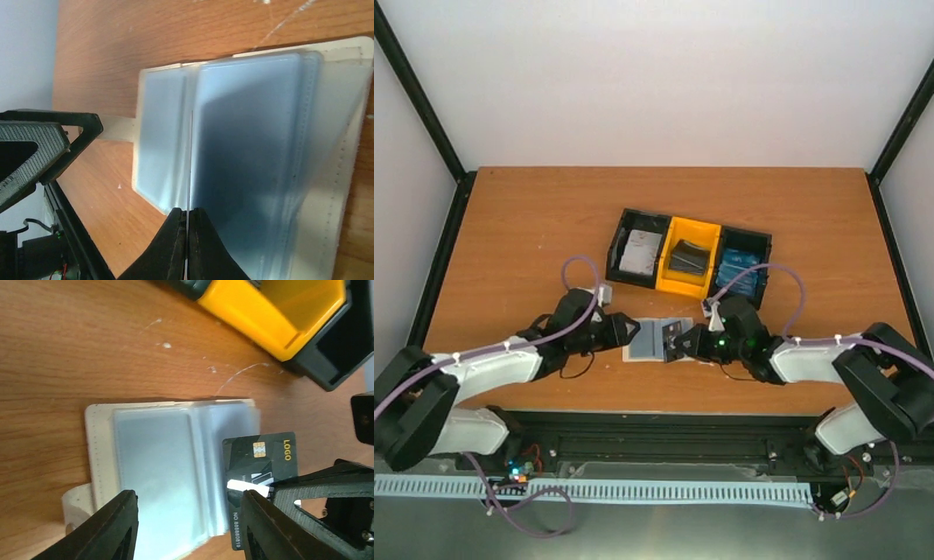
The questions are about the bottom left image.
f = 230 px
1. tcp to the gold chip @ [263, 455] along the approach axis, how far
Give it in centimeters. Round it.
About 7 centimeters, forward only.
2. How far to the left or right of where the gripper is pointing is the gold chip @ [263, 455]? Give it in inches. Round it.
My estimate is 2 inches right.
